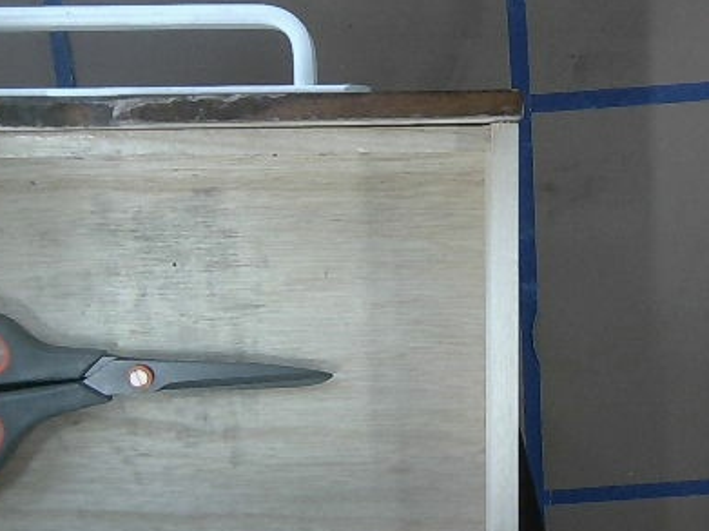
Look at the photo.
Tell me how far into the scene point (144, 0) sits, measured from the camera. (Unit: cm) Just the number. 46.1
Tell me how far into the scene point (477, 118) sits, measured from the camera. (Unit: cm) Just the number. 28.7
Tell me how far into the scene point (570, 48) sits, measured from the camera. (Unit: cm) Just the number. 44.2
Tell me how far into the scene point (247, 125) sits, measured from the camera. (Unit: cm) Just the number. 29.5
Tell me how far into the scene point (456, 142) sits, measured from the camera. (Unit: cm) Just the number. 30.3
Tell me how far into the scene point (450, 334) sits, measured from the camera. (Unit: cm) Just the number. 36.4
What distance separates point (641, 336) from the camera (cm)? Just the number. 47.9
